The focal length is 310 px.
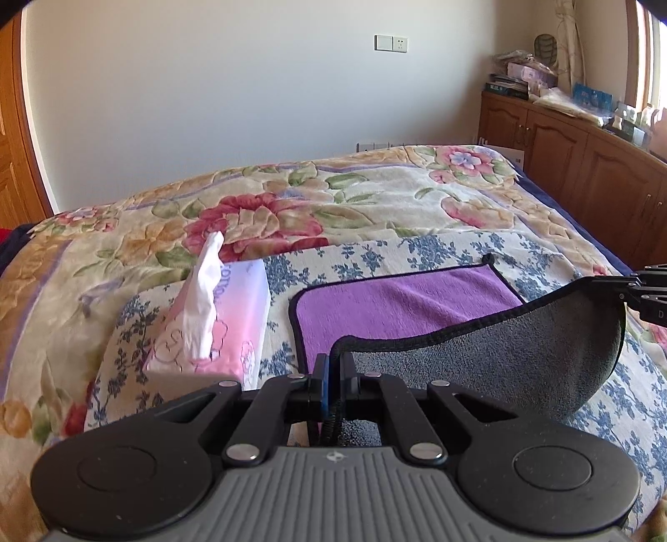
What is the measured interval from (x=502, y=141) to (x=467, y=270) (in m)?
1.416

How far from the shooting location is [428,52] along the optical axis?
1.185m

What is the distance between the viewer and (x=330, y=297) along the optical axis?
13.95 inches

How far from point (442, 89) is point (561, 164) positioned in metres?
0.736

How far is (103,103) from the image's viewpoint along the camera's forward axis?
94.8 cm

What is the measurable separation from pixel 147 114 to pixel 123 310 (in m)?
1.261

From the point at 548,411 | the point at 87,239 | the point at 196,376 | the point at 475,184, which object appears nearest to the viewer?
the point at 548,411

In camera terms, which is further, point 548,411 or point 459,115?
point 459,115

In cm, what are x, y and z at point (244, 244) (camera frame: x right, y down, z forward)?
(-15.0, -7.3, 49.1)

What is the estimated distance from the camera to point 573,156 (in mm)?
929

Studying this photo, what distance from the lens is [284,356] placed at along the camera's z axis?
0.293 m

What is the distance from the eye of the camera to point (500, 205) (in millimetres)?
606

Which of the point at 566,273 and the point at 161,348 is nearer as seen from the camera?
the point at 161,348

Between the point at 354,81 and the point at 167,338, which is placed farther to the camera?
the point at 354,81

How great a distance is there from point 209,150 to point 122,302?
1172 millimetres

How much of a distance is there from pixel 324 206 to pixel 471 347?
45.5 centimetres

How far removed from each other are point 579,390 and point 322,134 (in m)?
1.489

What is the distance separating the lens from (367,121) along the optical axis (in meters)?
1.384

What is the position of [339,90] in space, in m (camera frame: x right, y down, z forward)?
(0.013, -0.938, 1.256)

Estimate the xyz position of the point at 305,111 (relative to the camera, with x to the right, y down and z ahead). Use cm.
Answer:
(-14.6, -83.7, 128.9)

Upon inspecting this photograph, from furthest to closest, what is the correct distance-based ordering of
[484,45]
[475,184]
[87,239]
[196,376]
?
1. [484,45]
2. [475,184]
3. [87,239]
4. [196,376]

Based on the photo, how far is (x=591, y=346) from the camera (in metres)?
0.185

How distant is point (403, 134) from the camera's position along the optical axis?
4.812 feet
